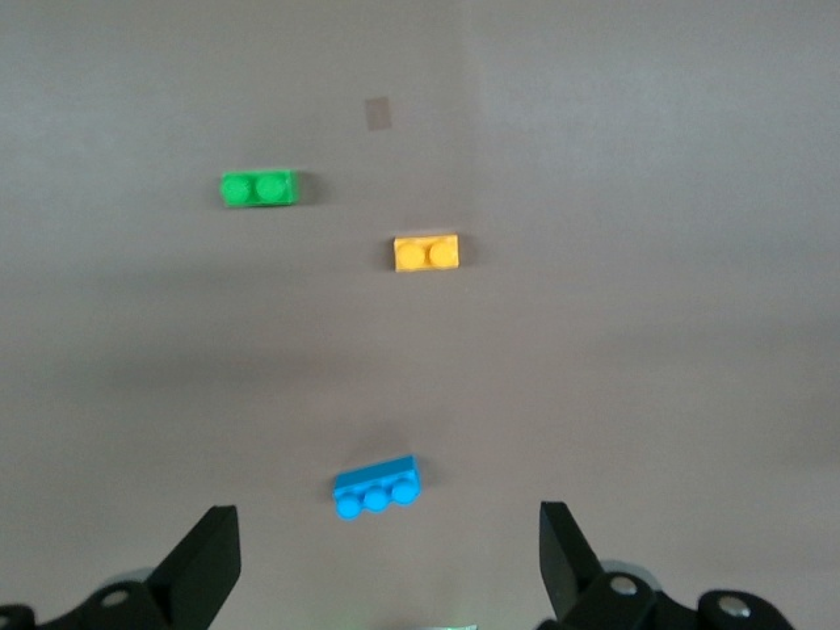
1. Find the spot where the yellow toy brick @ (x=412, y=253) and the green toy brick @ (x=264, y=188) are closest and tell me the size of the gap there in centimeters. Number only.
10.3
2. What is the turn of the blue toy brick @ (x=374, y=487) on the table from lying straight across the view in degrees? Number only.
15
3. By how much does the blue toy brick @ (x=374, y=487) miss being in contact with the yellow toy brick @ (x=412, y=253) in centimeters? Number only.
22.3
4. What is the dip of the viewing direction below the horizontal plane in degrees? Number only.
75
